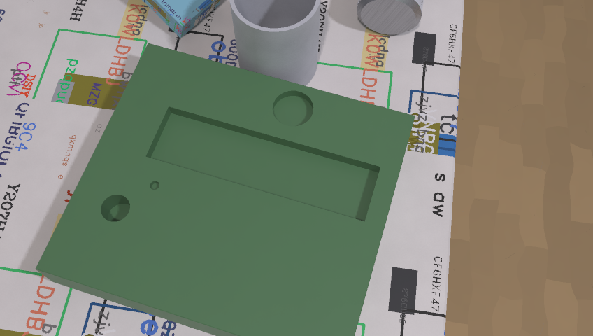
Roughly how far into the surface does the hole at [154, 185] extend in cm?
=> 0.4 cm
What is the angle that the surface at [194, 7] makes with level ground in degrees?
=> 19 degrees
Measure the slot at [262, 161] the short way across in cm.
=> 4.3 cm
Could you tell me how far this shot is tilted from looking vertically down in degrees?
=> 25 degrees
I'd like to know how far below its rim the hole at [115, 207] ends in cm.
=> 1.8 cm
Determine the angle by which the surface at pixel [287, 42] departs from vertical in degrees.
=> 0 degrees
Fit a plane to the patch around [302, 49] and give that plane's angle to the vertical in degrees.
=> 0 degrees
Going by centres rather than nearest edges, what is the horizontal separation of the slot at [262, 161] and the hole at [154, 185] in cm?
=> 7.8 cm
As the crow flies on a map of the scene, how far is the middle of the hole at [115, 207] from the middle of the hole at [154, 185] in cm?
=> 3.1 cm
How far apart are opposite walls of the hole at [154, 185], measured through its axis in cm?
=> 0.7 cm
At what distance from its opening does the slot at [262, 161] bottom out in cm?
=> 1.0 cm
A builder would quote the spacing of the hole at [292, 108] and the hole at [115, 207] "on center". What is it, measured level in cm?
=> 14.7 cm
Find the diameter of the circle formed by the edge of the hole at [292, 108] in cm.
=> 3.1 cm
